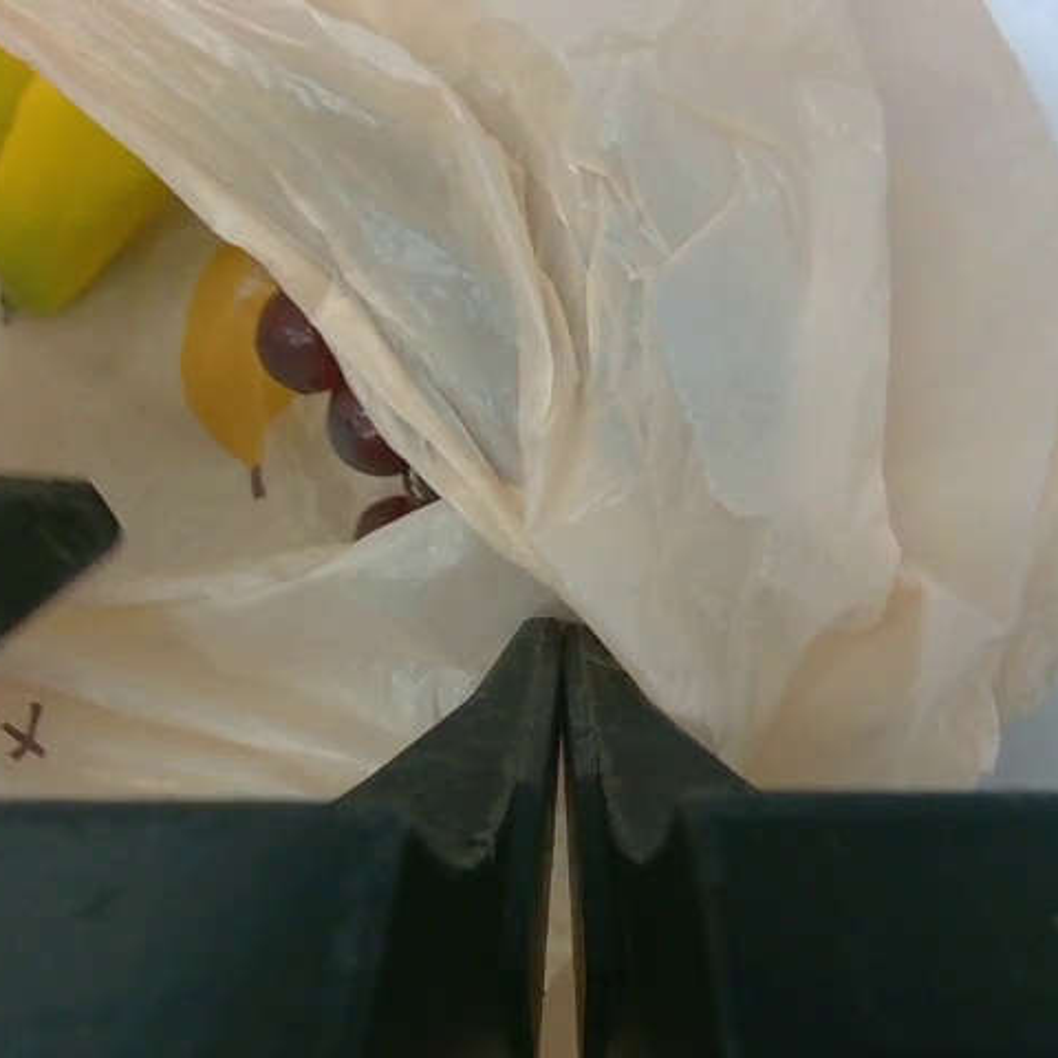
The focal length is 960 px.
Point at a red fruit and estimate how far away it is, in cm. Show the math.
Position in the image: (292, 347)
Opposite edges: (263, 313), (321, 391)
Apparent size = sqrt((321 - 263)^2 + (391 - 313)^2) = 97 px
Physical size ≈ 2.1 cm
Distance = focal length * physical size / apparent size = 960 * 2.1 / 97 = 20.8 cm
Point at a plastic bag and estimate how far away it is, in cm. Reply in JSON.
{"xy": [770, 417], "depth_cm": 14.0}
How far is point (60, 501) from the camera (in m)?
0.134
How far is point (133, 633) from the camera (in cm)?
17.5
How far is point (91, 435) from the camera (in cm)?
22.0
